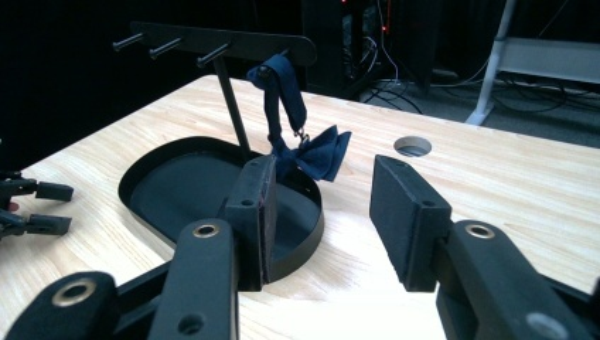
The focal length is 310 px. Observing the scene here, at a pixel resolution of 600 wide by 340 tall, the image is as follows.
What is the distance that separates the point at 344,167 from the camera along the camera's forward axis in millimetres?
410

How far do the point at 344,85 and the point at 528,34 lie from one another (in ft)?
3.073

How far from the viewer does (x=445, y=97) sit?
1.779 metres

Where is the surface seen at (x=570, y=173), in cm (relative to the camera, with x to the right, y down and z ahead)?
(30.9, 0.4, 34.8)

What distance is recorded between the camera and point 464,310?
0.213ft

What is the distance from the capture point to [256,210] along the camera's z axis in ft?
0.239

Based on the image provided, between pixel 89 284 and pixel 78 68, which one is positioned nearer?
pixel 89 284

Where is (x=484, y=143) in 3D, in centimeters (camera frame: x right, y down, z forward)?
(24.7, -3.5, 40.9)

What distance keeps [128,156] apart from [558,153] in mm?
621

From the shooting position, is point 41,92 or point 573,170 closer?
point 573,170

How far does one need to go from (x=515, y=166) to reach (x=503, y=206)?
0.250ft

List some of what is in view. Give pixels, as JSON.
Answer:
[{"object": "bow tie", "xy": [314, 153]}]

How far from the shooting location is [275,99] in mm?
260

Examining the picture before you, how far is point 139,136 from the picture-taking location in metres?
0.561

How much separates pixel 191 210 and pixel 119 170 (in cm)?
18.6

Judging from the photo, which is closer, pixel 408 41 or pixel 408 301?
pixel 408 301

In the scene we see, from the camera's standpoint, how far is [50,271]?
342 mm

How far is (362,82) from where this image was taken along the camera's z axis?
5.964 ft
